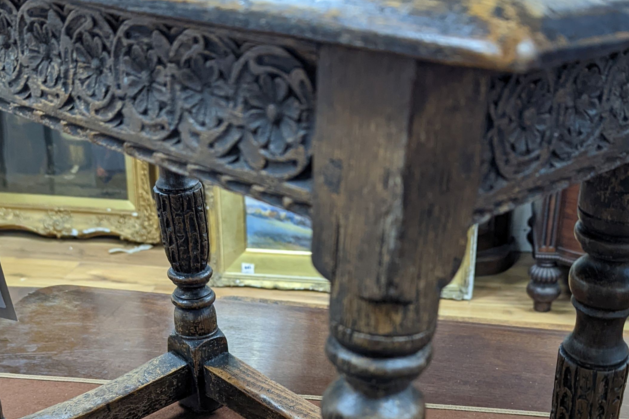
Of the turned stool leg at (375,413) and the framed picture at (283,248), which lies nearer to the camera? Reply in plain English. Of the turned stool leg at (375,413) and the framed picture at (283,248), the camera is closer to the turned stool leg.
how far is the mirror in gilt frame at (48,180) from the turned stool leg at (375,413) in real life
Measure in meters. Reply in plain English. The turned stool leg at (375,413) and the mirror in gilt frame at (48,180) sit about 1.51 m from each other.
Which is closest to the camera between the mirror in gilt frame at (48,180) and point (45,330)? Reply in plain English. Looking at the mirror in gilt frame at (48,180) and point (45,330), what sits nearer the lens is point (45,330).
Is point (265,283) further away from the camera than point (587,22)? Yes
What's the length of the vector from point (45,330) to the framed picture at (283,248)? Measure in meters. Reply in plain English. The vector from point (45,330) to the framed picture at (283,248) has a length of 0.51 m.
Find the depth of point (92,205). Measure in meters. Reply in plain English. The z-distance from the camera to point (92,205) is 2.00 m.
